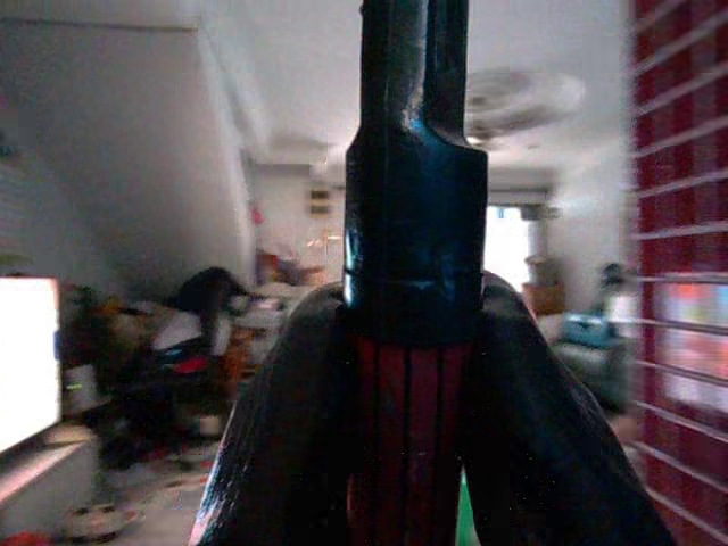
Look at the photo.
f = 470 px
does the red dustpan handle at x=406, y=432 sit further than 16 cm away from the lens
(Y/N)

N

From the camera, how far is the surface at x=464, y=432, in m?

~0.072 m

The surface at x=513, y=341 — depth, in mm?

~66 mm

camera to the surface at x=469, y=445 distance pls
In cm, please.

~7.0 cm

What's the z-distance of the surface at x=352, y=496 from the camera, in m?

~0.078 m

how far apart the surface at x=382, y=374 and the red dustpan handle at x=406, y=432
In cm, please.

~1.0 cm

